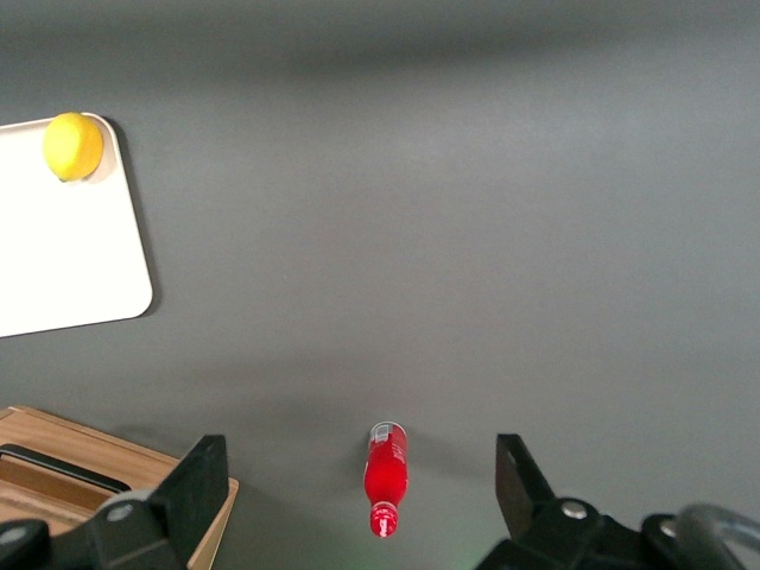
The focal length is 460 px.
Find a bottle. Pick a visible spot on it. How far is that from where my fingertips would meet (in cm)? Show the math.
Where the fingertips would meet: at (356, 442), depth ~ 15.5 cm
Bottle: at (388, 475), depth ~ 51.7 cm
Ahead = object depth - fingertip depth = 51.7 - 15.5 = 36.2 cm
Right of the fingertips ~ 1.4 cm
Down from the fingertips ~ 16.2 cm
Distance = sqrt(ahead**2 + right**2 + down**2) = sqrt(36.2**2 + 1.4**2 + 16.2**2) = 39.7 cm
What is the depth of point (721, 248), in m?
0.605
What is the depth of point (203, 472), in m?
0.125
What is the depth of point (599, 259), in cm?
60.8
